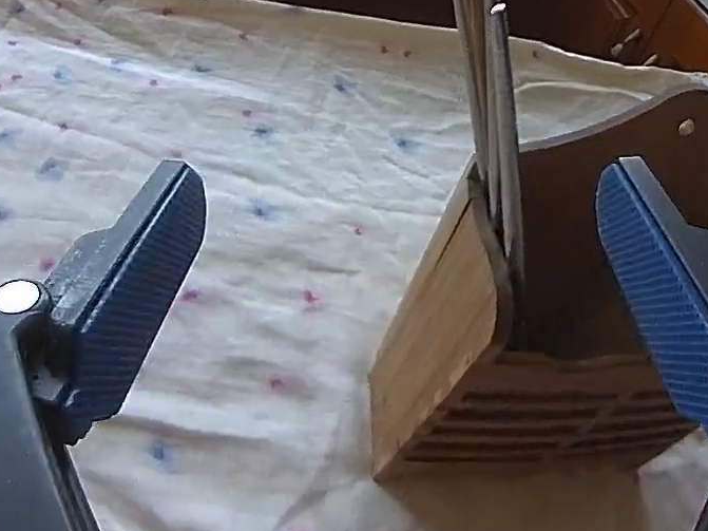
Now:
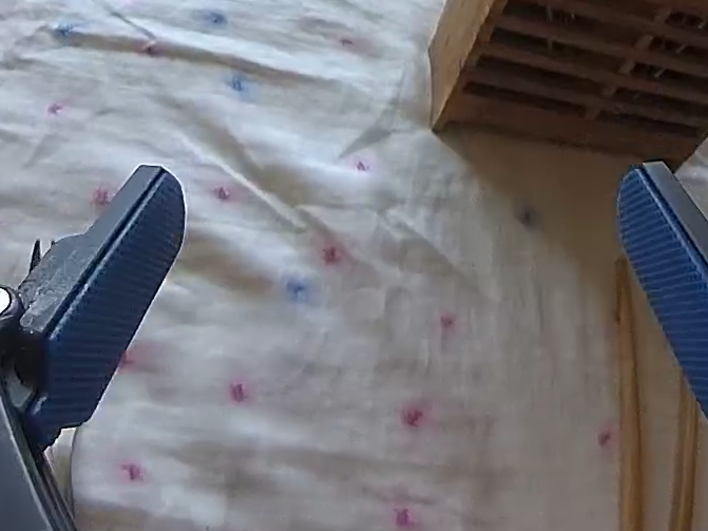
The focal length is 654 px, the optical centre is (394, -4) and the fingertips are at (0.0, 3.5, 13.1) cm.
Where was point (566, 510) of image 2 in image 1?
out of view
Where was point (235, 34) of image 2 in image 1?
[152, 386]
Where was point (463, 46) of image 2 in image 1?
[402, 424]
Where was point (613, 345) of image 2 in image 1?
out of view
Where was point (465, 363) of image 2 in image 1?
out of view
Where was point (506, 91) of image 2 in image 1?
[453, 458]
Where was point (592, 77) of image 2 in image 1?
[547, 440]
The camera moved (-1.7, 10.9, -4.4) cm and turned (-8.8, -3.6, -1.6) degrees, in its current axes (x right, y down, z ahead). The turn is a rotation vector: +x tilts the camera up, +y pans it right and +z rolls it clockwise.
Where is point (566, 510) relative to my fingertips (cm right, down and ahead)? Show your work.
In image 1: out of view, so can't triangulate
Depth by eye ~ 16.8 cm
Right of the camera ~ 5.9 cm
Down from the camera ~ 17.8 cm
Offset = (right, down, depth) - fingertips = (5.9, 17.8, 16.8) - (0.0, 3.5, 13.1) = (5.9, 14.3, 3.7) cm
Between the fingers? no
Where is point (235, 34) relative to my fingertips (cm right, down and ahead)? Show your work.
In image 1: (152, 386)
Lens distortion: too large to triangulate
Depth by eye ~ 30.1 cm
Right of the camera ~ -7.5 cm
Down from the camera ~ 1.8 cm
Offset = (right, down, depth) - fingertips = (-7.5, 1.8, 30.1) - (0.0, 3.5, 13.1) = (-7.5, -1.7, 17.0) cm
Between the fingers? no
